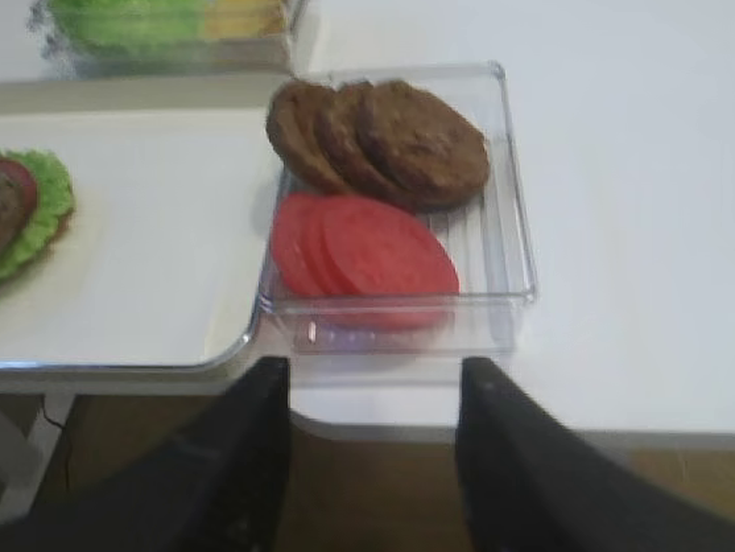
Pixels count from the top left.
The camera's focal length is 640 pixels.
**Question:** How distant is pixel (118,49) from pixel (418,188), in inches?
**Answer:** Roughly 10.6in

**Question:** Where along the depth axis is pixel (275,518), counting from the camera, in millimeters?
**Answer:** Roughly 108mm

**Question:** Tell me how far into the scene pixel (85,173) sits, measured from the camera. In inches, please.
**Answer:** Roughly 18.1in

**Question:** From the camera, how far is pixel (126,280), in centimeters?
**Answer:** Roughly 39.0cm

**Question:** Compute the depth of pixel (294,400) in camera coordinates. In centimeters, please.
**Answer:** Roughly 32.9cm

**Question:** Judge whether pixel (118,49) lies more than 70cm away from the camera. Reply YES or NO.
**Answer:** NO

